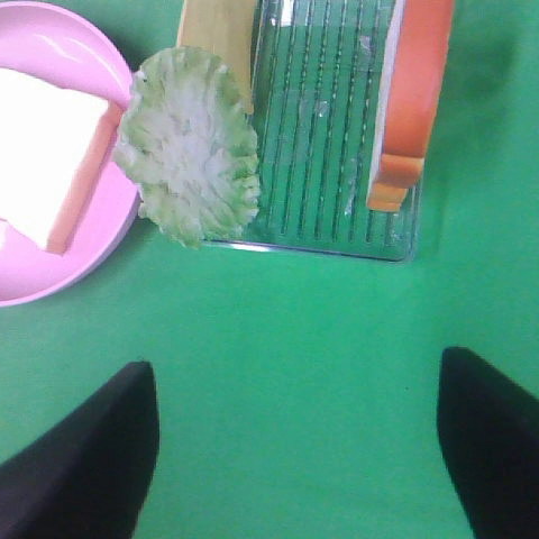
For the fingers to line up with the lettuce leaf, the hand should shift five centimetres to the left.
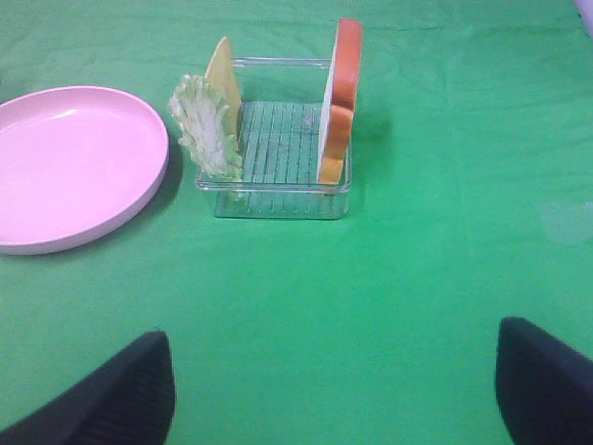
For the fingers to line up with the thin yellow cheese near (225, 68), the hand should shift nine centimetres to the left.
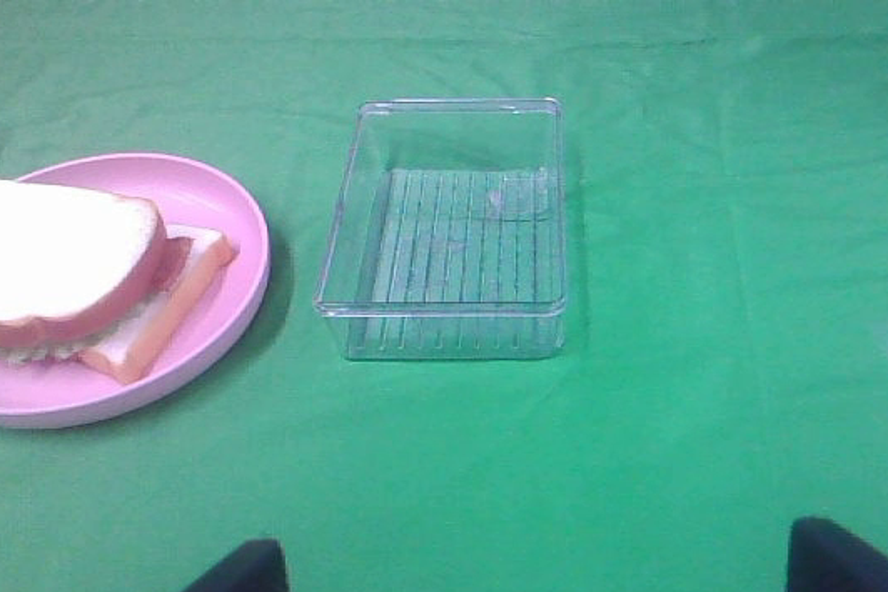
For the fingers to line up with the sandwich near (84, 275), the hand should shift twenty-three centimetres to the left.
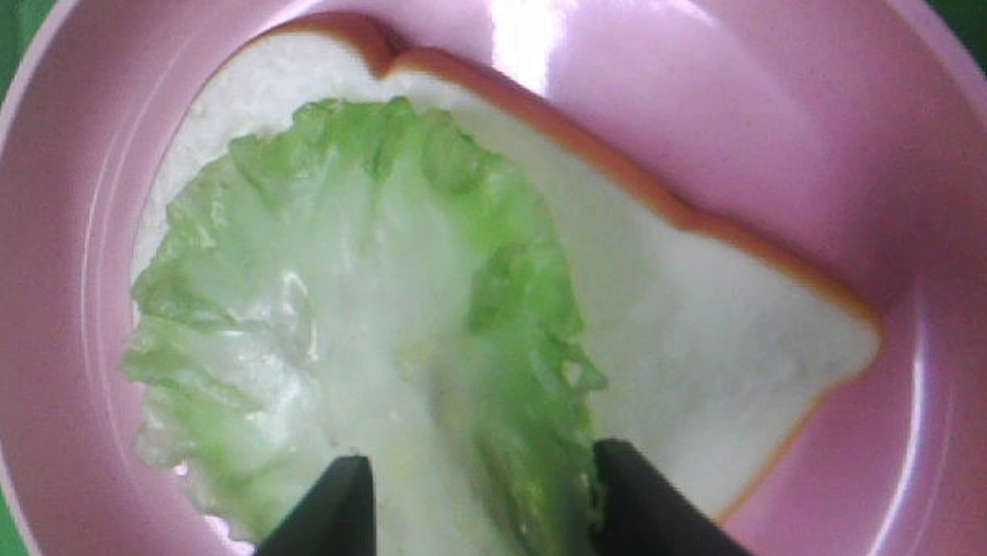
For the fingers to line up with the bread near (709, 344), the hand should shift five centimetres to the right.
